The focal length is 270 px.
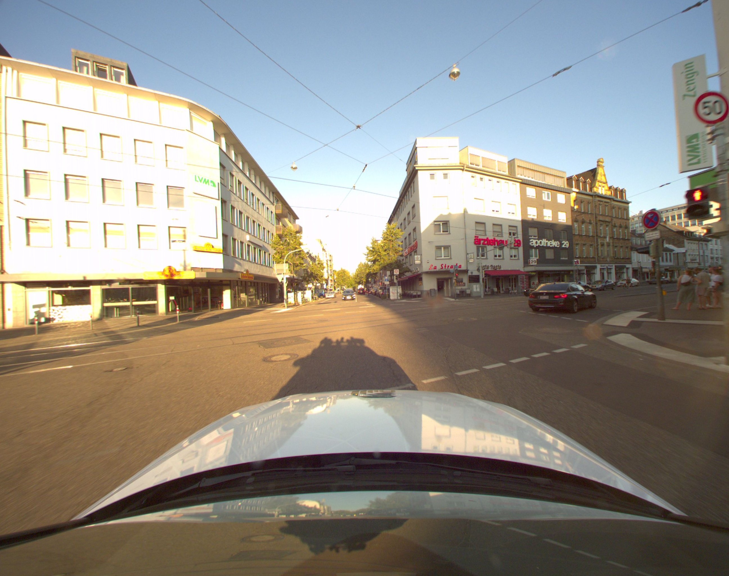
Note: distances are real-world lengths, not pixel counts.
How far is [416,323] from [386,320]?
1648 mm

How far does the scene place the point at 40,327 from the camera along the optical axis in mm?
15806

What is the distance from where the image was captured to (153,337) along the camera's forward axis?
9.81m

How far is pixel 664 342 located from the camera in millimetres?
6190

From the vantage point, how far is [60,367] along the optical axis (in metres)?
5.89

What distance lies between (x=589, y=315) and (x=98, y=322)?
2664 cm

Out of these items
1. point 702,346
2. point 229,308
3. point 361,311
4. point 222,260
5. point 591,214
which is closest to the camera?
point 702,346

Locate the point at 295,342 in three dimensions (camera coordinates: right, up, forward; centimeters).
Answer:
(-208, -155, 760)

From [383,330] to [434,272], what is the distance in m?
25.8

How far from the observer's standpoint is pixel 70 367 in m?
5.85

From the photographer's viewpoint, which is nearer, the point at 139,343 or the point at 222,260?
the point at 139,343

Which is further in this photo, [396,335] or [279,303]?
[279,303]

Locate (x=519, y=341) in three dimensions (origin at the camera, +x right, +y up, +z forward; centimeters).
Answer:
(384, -138, 699)

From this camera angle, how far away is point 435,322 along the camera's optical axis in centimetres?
1064

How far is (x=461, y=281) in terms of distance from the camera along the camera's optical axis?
111ft

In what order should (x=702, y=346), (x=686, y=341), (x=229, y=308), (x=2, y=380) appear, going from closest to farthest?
(x=2, y=380) < (x=702, y=346) < (x=686, y=341) < (x=229, y=308)

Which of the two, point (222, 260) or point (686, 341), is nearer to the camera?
point (686, 341)

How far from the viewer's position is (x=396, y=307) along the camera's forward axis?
19.2m

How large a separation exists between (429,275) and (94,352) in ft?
99.5

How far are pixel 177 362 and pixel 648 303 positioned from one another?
22.3m

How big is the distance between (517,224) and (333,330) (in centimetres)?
3779

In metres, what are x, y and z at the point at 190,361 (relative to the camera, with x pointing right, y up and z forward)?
(-3.95, -1.63, 6.02)

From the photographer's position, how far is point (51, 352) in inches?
309
